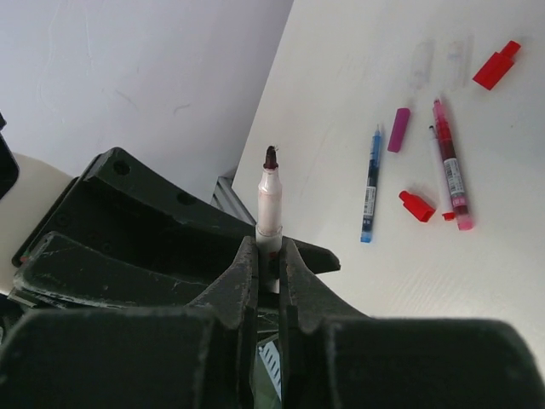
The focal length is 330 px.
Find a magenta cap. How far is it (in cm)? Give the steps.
Position in the image: (404, 112)
Endpoints: (392, 151), (405, 107)
Span in the image = √((405 - 392)² + (151 - 107)²) = 46 px
Actual span ≈ 4.2 cm
Depth = focal length × actual span / span in the image = 330 × 4.2 / 46 = 30.1 cm
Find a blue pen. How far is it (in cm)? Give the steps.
Position in the image: (375, 145)
Endpoints: (365, 242), (378, 127)
Span in the image = √((378 - 365)² + (242 - 127)²) = 116 px
Actual span ≈ 12.0 cm
Depth = focal length × actual span / span in the image = 330 × 12.0 / 116 = 34.1 cm
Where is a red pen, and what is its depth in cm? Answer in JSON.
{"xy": [453, 175], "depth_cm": 26.6}
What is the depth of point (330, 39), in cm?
44.3
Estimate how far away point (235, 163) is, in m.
0.723
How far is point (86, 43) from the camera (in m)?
0.517
